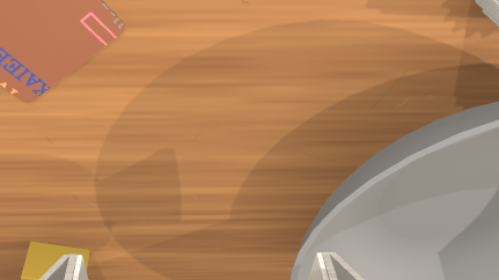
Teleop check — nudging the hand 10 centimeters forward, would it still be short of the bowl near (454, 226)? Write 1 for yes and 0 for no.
0
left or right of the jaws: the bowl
Right
